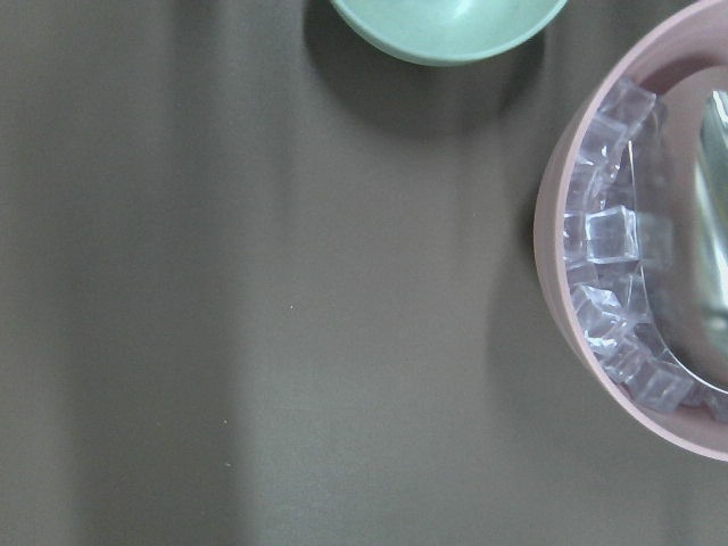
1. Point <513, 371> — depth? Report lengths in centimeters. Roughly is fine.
31 cm
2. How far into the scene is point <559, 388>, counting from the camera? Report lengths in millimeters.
317 mm
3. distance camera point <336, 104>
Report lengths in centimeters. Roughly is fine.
29 cm
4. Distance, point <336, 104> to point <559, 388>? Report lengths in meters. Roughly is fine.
0.21 m
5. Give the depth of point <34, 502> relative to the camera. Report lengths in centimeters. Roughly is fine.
29 cm
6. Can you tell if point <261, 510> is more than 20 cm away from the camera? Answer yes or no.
Yes
